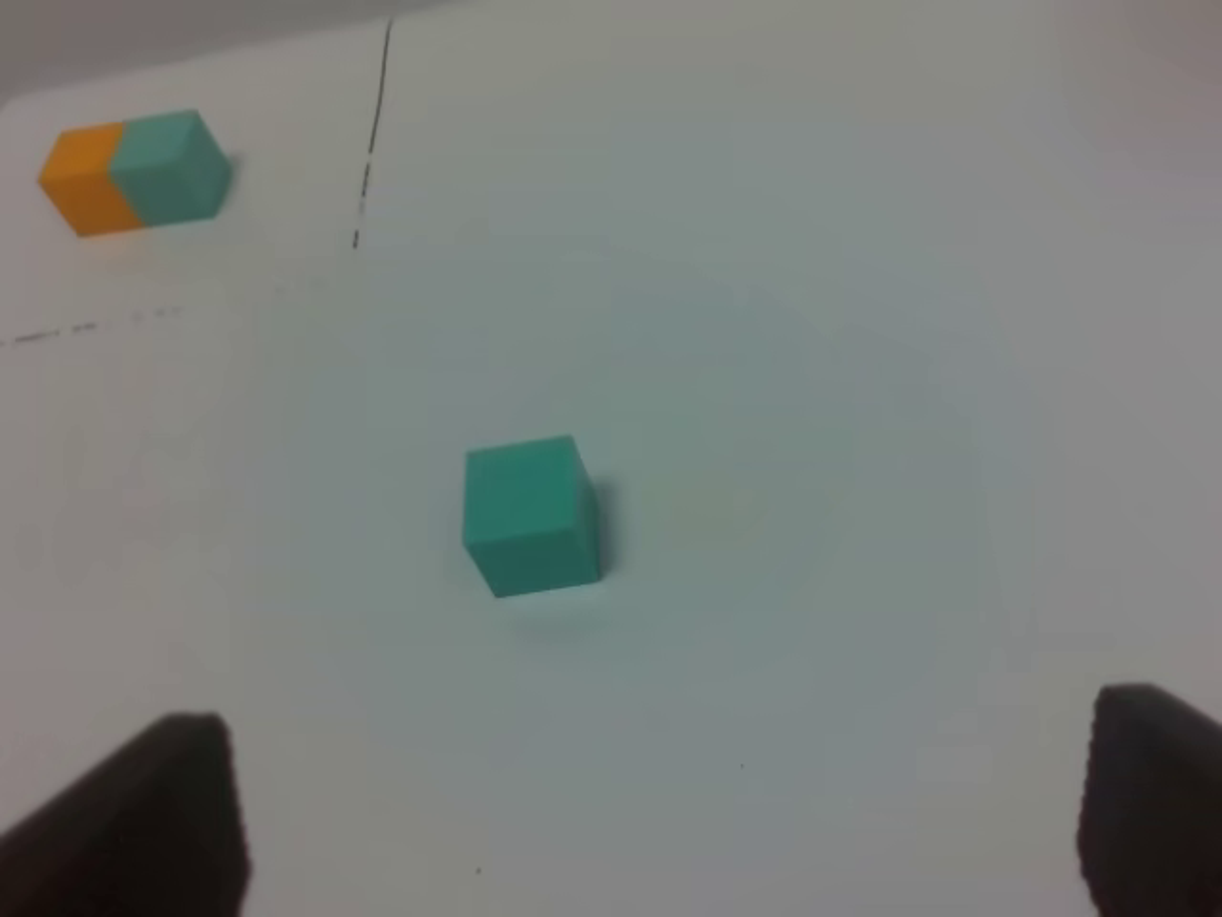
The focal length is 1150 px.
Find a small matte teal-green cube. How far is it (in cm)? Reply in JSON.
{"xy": [531, 505], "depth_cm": 40.3}
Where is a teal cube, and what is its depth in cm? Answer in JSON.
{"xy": [172, 170], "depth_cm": 58.4}
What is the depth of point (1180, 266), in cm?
46.1
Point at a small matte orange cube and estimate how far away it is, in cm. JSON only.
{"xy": [73, 180], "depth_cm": 58.9}
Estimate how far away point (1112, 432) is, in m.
0.419
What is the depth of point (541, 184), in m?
0.575
